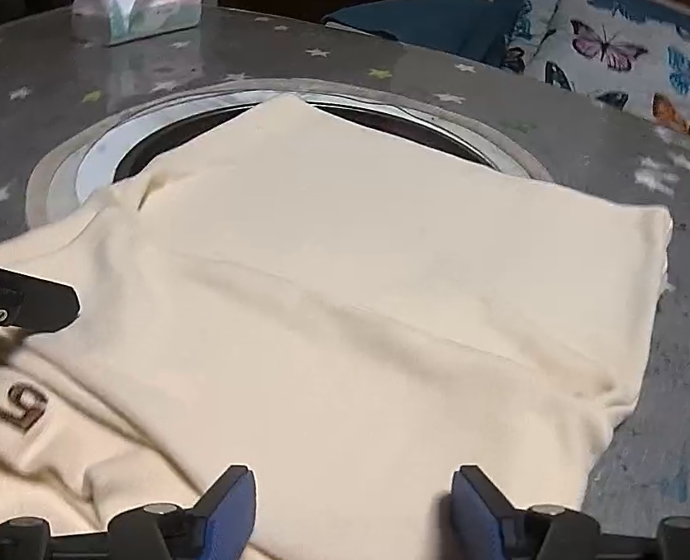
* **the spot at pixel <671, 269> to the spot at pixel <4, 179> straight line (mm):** 388
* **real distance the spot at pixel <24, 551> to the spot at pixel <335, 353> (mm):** 140
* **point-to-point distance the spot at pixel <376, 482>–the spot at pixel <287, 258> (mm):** 133
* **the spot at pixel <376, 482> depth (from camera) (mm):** 165
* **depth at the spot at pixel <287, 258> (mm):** 275
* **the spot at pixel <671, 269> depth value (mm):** 311
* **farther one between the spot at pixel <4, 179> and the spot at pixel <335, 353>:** spot at pixel <4, 179>
